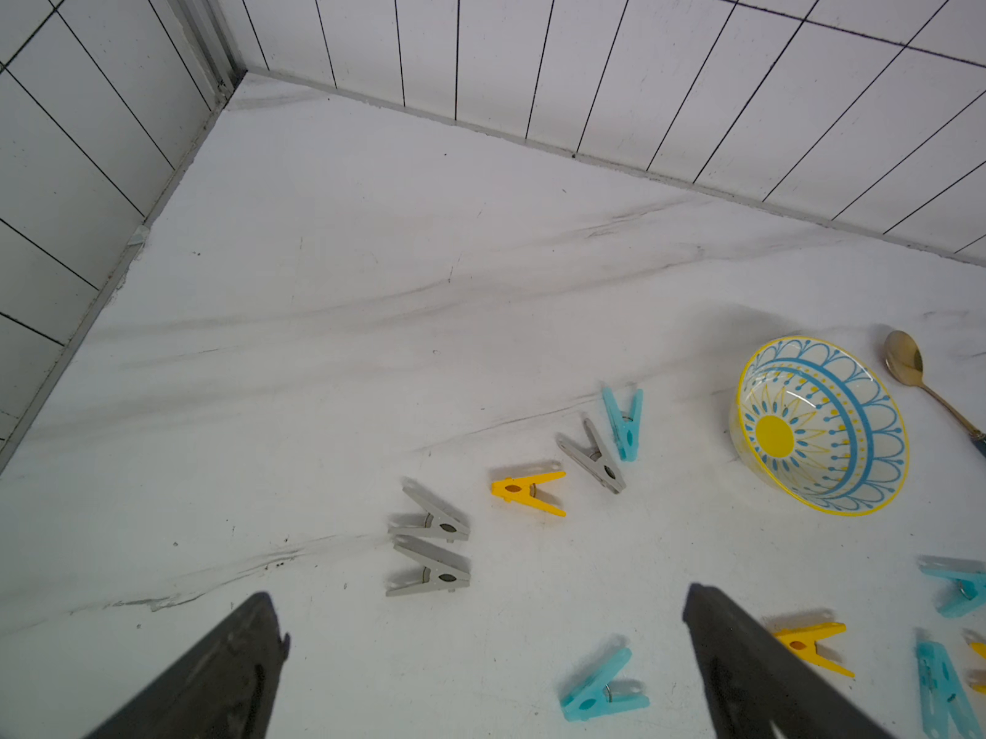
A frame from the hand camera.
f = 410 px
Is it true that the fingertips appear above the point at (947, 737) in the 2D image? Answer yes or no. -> Yes.
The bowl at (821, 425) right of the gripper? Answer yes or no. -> Yes.
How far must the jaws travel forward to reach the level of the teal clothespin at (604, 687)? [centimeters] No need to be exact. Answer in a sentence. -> The forward distance from the fingertips along the tool axis to the teal clothespin at (604, 687) is 9 centimeters.
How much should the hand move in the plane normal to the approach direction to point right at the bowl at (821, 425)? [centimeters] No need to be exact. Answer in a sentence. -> To line the gripper up with the bowl at (821, 425) in its own frame, it should move 28 centimeters to the right and 10 centimeters down.
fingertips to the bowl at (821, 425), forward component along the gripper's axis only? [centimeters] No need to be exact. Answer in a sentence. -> The approach depth from the fingertips to the bowl at (821, 425) is about 21 centimeters.
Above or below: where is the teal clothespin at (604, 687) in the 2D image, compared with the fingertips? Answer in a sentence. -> In the 2D image, the teal clothespin at (604, 687) is below the fingertips.
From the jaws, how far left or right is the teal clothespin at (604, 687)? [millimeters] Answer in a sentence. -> Compared with the fingertips, the teal clothespin at (604, 687) sits off to the side by 86 millimeters to the right.
